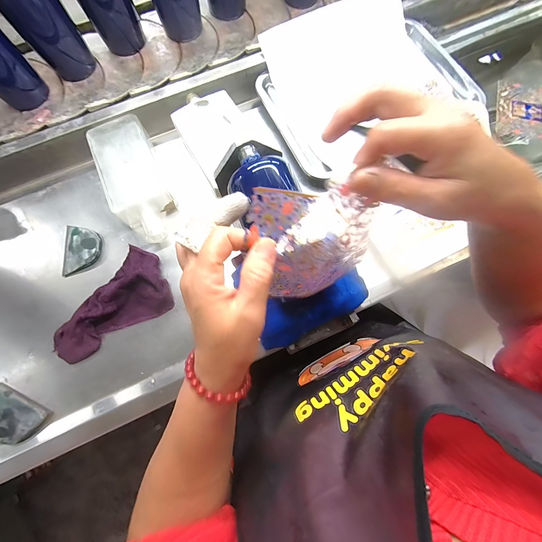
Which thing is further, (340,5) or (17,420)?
(340,5)

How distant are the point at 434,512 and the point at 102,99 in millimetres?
674

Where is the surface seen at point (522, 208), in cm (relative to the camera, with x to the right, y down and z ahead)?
(16.7, -4.2, 16.7)

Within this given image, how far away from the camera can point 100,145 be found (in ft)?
1.339

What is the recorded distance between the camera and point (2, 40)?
387mm

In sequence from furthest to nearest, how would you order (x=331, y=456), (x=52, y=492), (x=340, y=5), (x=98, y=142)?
(x=52, y=492) > (x=340, y=5) > (x=98, y=142) > (x=331, y=456)

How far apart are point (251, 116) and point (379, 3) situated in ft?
1.178

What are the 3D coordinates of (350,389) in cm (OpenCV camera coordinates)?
(7.7, 11.5, 24.5)

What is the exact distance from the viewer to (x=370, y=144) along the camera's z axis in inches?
6.34

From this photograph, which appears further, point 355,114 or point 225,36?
point 225,36

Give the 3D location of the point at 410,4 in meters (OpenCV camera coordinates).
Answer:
(0.280, -0.537, 0.505)

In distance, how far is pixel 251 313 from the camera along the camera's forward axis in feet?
0.560

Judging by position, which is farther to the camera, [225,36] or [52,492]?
[52,492]

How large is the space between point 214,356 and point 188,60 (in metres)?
0.559

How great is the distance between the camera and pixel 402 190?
16.3cm

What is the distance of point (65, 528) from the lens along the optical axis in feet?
2.645

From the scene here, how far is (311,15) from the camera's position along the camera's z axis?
47.5 cm

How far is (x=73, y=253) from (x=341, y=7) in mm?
660

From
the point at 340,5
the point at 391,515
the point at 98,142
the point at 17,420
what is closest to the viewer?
the point at 391,515

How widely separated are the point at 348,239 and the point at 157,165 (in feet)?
1.176

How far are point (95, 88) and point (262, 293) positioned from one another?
1.830 ft

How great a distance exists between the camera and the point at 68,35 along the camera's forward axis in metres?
0.419

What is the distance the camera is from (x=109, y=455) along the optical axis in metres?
0.885
